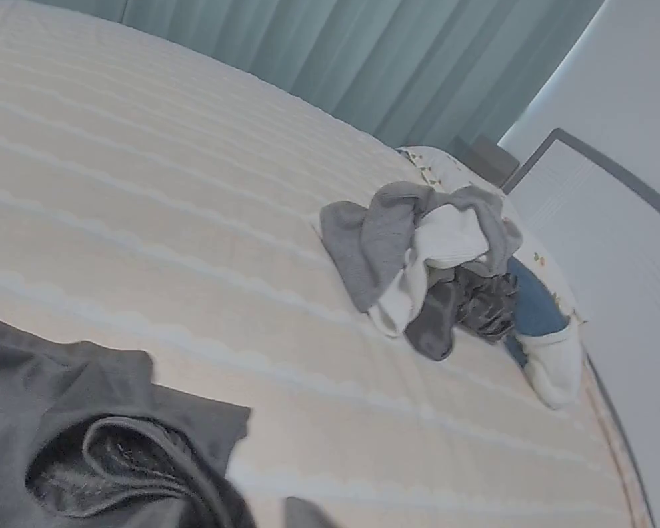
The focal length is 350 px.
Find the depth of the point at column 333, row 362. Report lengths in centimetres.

26.8

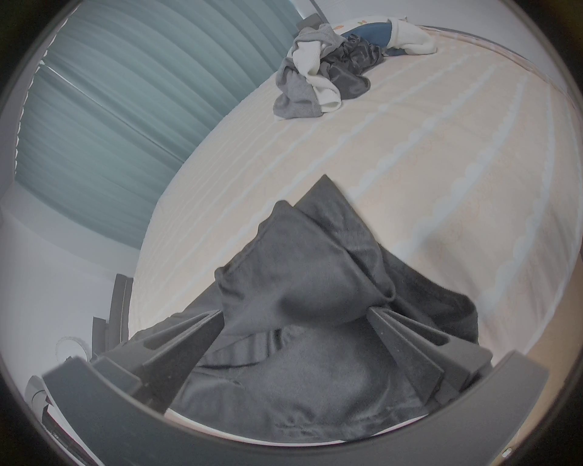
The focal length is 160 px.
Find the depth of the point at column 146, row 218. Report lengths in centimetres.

154.8

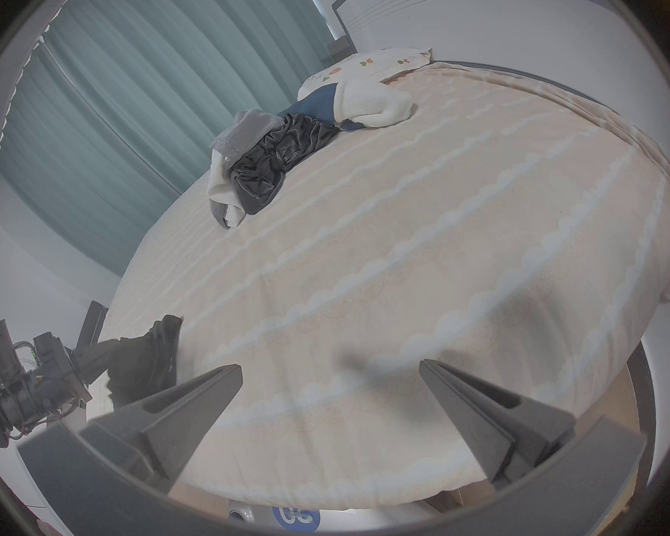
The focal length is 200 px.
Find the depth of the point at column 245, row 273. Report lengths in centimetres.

25.0

